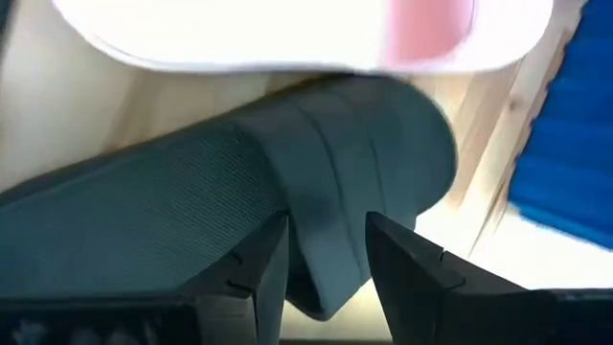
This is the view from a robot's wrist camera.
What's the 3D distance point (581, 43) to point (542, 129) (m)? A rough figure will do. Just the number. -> 0.07
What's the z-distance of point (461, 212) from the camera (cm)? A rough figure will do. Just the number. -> 25
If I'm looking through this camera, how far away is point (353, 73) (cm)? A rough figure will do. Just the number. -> 15
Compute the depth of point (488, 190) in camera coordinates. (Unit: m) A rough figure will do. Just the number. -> 0.25
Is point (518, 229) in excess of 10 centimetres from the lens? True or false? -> True.
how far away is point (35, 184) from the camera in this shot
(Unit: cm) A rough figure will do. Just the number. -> 12
